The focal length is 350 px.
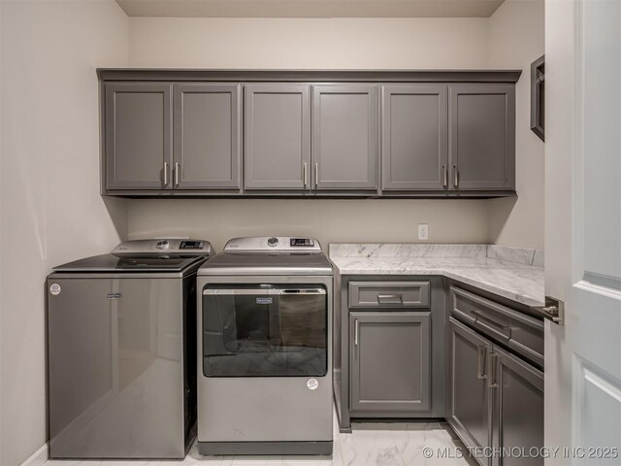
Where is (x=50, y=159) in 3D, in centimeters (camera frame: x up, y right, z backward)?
(38, -133, -181)

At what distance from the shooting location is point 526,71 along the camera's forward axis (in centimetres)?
220

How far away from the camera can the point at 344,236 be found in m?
2.66

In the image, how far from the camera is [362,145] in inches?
91.0

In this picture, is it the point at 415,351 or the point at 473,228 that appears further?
the point at 473,228

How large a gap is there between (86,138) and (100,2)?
91cm

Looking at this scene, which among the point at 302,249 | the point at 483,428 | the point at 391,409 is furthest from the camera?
the point at 302,249

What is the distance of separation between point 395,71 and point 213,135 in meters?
1.24

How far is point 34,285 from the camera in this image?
1.70m

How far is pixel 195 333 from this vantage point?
6.46 feet

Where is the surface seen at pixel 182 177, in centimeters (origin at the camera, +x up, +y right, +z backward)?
(36, -83, -230)

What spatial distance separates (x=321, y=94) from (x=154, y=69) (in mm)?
1073

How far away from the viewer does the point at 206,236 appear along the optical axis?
2639 mm

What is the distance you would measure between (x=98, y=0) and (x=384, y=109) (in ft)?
6.37

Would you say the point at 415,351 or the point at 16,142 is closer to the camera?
the point at 16,142

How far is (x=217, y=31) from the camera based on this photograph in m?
2.64

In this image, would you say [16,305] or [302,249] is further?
[302,249]

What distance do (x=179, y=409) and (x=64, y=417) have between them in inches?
22.3

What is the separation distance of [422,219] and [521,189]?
673 mm

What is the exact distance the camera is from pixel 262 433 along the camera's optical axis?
1.83 m

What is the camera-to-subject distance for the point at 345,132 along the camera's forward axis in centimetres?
231

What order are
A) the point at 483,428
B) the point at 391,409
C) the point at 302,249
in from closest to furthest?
the point at 483,428
the point at 391,409
the point at 302,249

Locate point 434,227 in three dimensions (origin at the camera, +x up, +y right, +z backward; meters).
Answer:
(0.04, 0.94, -2.67)
